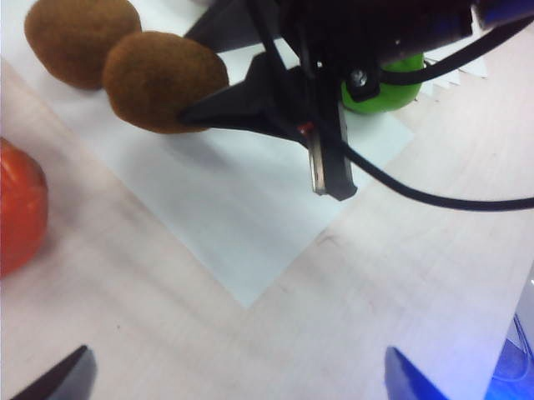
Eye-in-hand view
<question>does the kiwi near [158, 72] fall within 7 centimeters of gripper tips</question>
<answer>Nope.</answer>
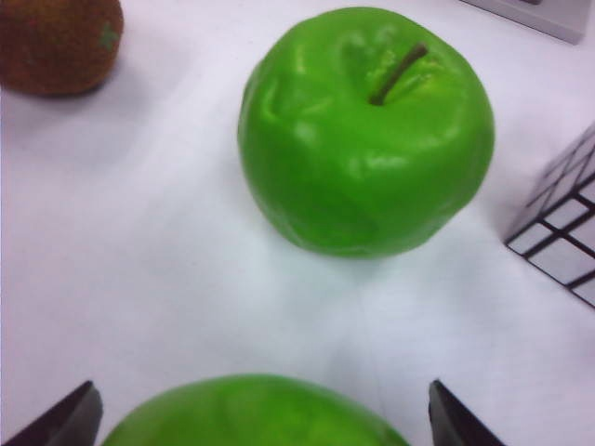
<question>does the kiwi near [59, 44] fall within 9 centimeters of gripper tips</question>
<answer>Nope.</answer>
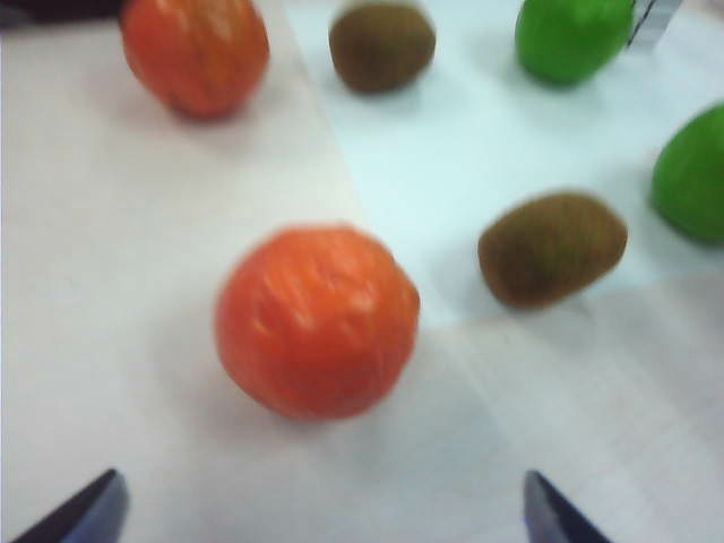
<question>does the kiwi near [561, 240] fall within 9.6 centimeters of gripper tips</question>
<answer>Nope.</answer>
